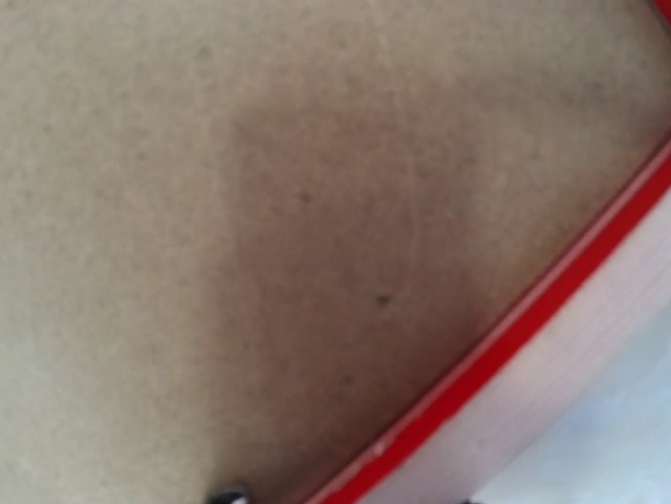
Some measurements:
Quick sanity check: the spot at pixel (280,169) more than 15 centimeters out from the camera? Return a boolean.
False

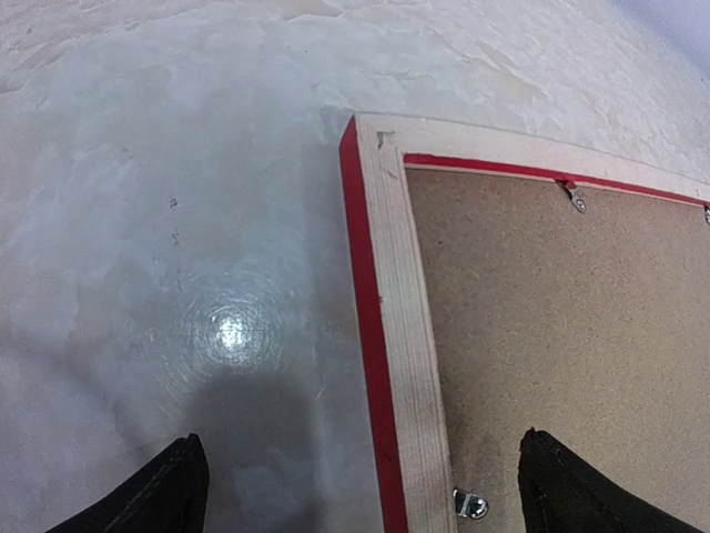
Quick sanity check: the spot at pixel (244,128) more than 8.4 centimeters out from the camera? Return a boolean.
True

